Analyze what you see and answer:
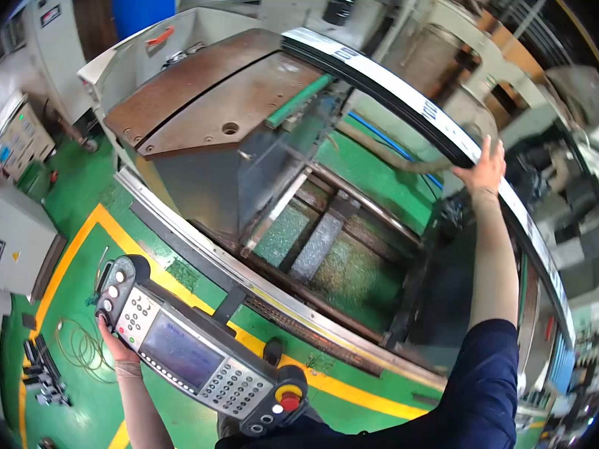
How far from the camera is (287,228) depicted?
5.252 feet

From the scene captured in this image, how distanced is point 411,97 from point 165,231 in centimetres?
133.7

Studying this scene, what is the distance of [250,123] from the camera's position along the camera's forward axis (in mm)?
361

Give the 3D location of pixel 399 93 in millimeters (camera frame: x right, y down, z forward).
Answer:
(231, -302, 433)

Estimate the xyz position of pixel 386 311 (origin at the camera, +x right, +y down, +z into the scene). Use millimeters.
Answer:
(613, 611, 1459)

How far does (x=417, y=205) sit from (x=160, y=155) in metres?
2.053

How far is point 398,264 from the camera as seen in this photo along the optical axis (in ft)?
5.119

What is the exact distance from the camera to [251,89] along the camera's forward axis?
0.397 m

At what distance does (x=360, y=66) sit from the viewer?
17.22 inches

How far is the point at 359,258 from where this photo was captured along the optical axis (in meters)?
1.646

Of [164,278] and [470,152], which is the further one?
[164,278]

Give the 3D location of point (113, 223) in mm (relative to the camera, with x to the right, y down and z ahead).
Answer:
(-1372, -11, 1294)

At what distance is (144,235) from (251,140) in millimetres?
1382

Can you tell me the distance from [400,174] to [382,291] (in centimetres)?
120.7

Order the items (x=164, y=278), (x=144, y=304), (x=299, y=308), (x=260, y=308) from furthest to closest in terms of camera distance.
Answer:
(x=164, y=278) > (x=260, y=308) > (x=299, y=308) > (x=144, y=304)

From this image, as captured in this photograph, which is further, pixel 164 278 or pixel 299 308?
pixel 164 278

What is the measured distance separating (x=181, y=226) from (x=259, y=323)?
80.0 cm

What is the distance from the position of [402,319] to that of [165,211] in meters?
1.254

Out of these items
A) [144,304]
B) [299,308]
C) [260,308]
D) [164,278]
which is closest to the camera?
[144,304]

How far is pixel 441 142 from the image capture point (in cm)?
44.9

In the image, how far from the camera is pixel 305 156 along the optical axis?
111.4cm

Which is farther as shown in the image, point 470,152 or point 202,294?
point 202,294

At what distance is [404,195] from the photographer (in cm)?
195.8
